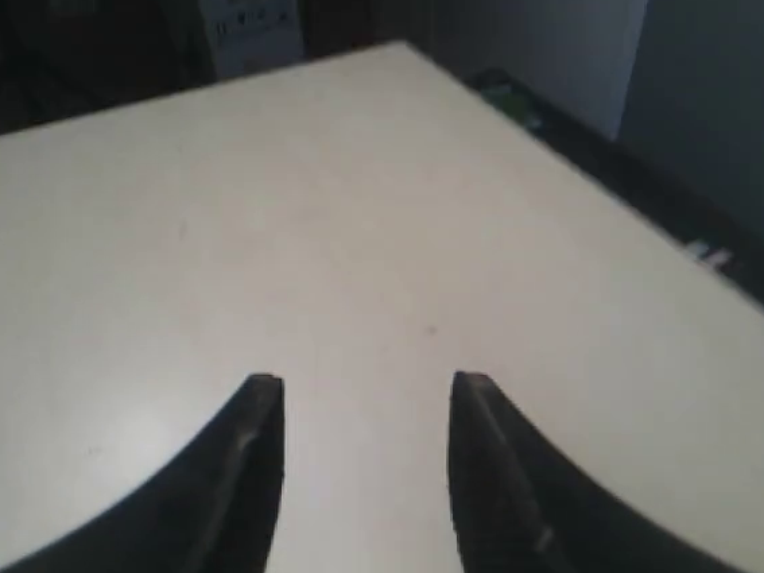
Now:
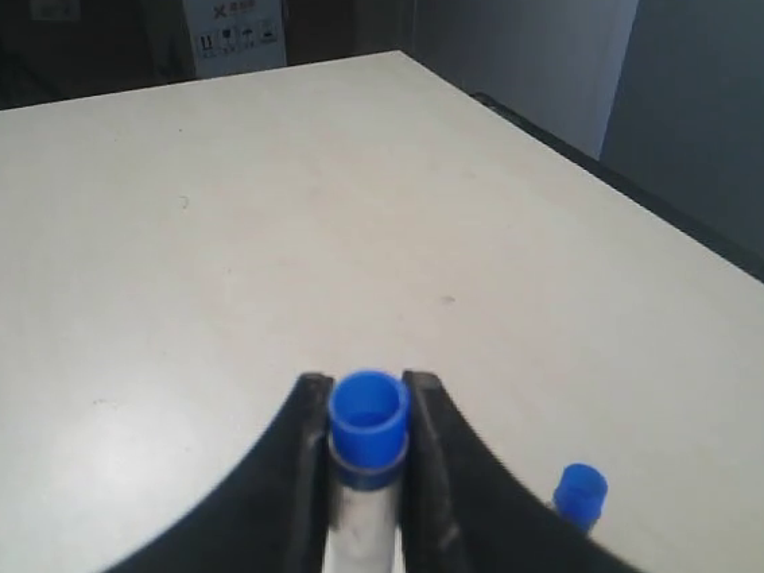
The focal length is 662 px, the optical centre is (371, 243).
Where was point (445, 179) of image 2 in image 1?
[441, 191]
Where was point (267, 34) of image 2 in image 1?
[282, 17]
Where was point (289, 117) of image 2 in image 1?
[288, 127]
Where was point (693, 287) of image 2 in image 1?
[686, 304]
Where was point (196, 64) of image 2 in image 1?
[212, 53]
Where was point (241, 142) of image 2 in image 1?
[240, 157]
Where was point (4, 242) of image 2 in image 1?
[11, 276]
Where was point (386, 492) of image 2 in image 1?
moved
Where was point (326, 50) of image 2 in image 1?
[344, 27]
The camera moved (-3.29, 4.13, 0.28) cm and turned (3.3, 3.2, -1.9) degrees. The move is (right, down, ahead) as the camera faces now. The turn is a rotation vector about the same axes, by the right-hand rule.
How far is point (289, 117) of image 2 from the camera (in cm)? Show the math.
Same point in image 1: (288, 127)
Lens distortion: small
Corrected for the turn = (288, 127) rotated by (-3.3, -3.2, 1.9) degrees = (254, 162)
Disparity in y = 162 - 117 = 45 px
Pixels from centre = 162 - 243 = -81 px
Depth = (focal length · move down - pixels from centre · move ahead) / disparity = (662 · 4.13 - (-81) · 0.28) / 45 = (2734.06 - (-22.68)) / 45 = 2756.74 / 45 = 61.3 cm
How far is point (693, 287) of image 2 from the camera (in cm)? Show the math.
Same point in image 1: (686, 304)
Lens distortion: small
Corrected for the turn = (686, 304) rotated by (-3.3, -3.2, 1.9) degrees = (641, 350)
Disparity in y = 350 - 287 = 63 px
Pixels from centre = 350 - 243 = 107 px
Depth = (focal length · move down - pixels from centre · move ahead) / disparity = (662 · 4.13 - 107 · 0.28) / 63 = (2734.06 - 29.96) / 63 = 2704.1 / 63 = 42.9 cm
